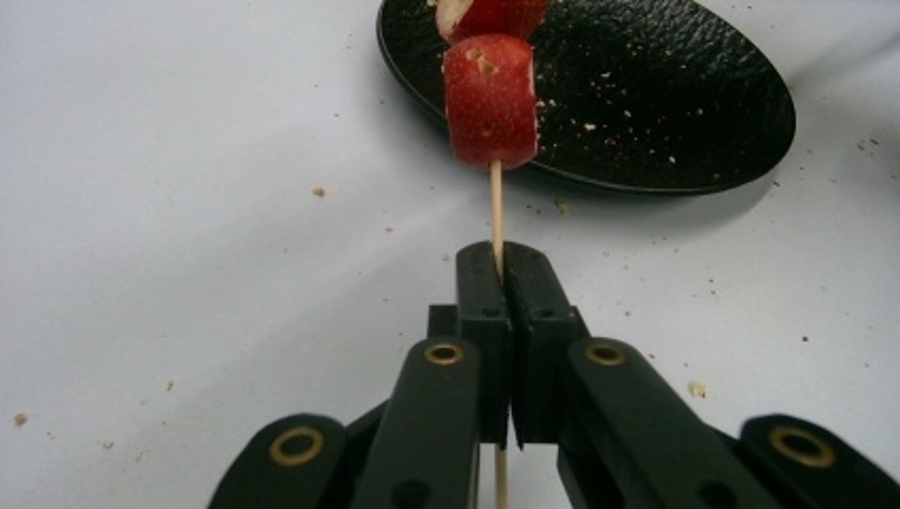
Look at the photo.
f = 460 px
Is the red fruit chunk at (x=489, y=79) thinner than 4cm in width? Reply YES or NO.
YES
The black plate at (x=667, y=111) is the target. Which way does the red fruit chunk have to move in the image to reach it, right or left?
right
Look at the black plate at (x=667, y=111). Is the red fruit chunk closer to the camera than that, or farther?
closer
